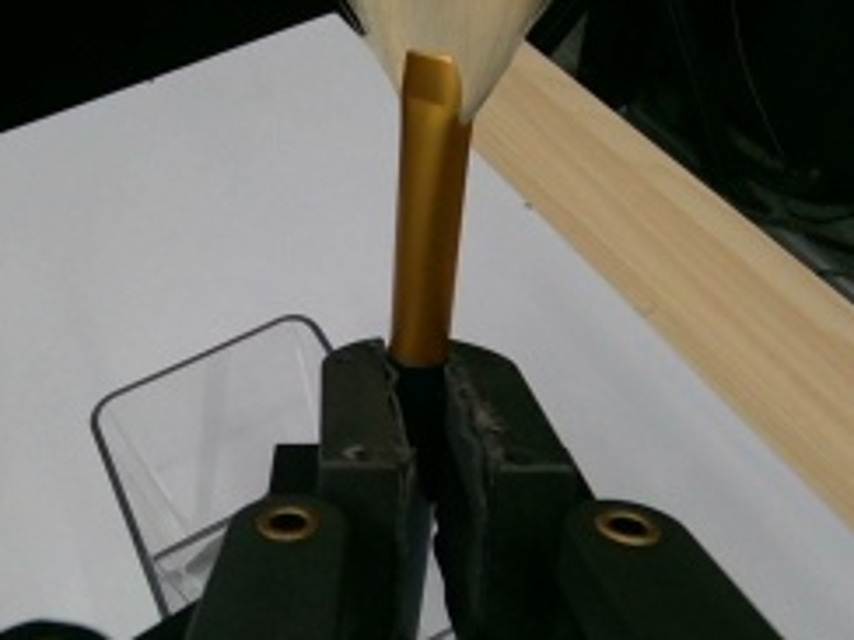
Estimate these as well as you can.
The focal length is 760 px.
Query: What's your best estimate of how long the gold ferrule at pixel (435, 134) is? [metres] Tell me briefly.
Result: around 0.037 m
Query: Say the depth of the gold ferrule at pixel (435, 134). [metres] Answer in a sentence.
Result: That's 0.083 m.
